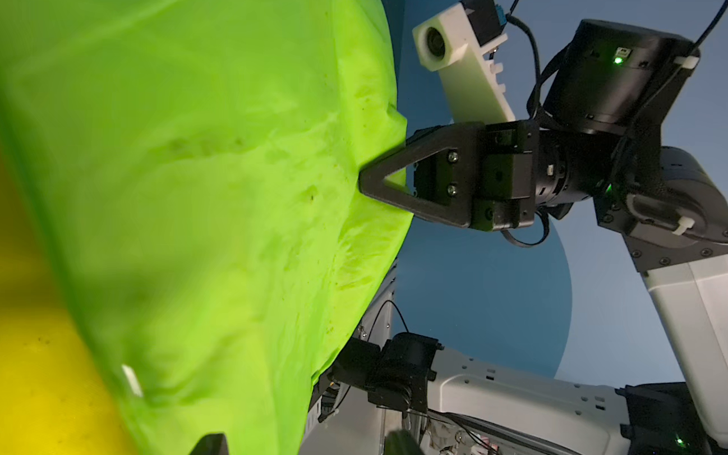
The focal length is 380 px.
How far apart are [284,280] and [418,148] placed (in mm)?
140

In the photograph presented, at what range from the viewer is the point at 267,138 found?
0.137 metres

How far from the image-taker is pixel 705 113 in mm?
603

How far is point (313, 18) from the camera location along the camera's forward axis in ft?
0.541

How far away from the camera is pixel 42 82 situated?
0.073 m

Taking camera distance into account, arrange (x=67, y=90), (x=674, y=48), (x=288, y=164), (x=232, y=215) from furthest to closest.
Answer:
(x=674, y=48) → (x=288, y=164) → (x=232, y=215) → (x=67, y=90)

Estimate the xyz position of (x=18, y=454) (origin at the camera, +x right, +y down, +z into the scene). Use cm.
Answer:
(-10.6, 6.5, 10.4)

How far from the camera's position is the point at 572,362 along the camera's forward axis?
773mm

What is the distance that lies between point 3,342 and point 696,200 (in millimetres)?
386

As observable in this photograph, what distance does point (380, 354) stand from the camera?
1.709ft

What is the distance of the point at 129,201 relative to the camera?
0.307 feet

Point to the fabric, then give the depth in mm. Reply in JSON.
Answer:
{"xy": [158, 151], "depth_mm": 98}

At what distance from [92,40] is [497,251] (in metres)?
0.750

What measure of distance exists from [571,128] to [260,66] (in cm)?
24.8

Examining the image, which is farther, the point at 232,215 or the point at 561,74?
the point at 561,74

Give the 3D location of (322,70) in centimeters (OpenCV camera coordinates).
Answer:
(-2.1, -6.9, 17.3)

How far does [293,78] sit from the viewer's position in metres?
0.149

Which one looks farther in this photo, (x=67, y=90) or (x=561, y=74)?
(x=561, y=74)
